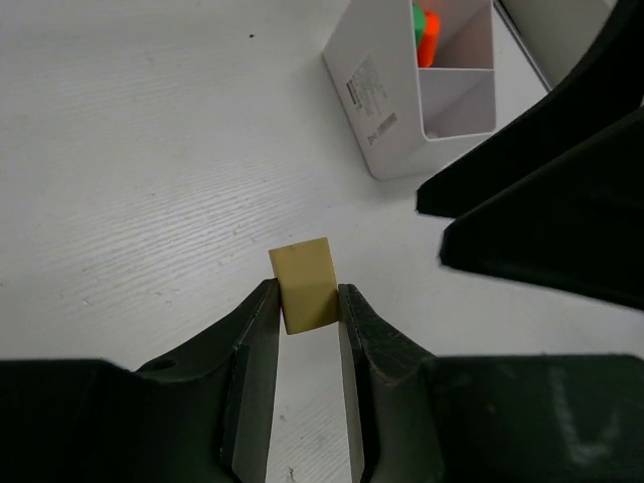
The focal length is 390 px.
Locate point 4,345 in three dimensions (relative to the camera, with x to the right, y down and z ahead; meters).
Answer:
(-0.167, 0.051, 0.204)

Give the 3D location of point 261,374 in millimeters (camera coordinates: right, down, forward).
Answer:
(-16, 33, 101)

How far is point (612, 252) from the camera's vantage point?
9.7 centimetres

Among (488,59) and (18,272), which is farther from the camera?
(488,59)

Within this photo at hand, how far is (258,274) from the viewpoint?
278 mm

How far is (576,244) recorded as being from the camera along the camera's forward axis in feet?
0.32

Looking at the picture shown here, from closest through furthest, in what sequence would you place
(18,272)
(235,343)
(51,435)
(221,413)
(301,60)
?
(51,435), (221,413), (235,343), (18,272), (301,60)

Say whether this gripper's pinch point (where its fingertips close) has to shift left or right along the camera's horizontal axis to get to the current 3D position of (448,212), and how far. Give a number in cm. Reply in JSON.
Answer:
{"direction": "right", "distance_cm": 5.7}

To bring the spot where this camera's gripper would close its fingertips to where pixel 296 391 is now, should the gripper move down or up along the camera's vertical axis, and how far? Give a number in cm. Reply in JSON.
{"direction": "down", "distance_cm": 8.1}

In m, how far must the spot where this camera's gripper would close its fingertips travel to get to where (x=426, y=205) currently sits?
0.06

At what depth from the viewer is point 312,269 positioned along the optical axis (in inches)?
5.74

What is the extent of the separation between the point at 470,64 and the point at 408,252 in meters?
0.17

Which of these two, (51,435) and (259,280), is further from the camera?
(259,280)

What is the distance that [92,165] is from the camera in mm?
251

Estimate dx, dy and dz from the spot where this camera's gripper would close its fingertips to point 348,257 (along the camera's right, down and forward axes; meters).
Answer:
(0.025, -0.008, 0.167)

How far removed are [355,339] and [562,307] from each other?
1.360ft

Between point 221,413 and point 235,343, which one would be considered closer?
point 221,413

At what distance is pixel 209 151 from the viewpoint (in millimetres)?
291

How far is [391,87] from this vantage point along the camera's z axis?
30.5cm

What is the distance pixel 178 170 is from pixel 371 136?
0.532 ft

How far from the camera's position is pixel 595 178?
0.09 m

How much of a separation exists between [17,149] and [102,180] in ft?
0.16

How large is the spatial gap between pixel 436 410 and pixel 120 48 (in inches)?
13.26

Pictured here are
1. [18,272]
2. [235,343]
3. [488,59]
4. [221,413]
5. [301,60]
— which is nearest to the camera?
[221,413]

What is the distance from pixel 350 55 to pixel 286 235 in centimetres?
17.0

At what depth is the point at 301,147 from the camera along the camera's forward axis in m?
0.33

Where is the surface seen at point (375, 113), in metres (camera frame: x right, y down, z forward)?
(0.043, -0.112, 0.328)
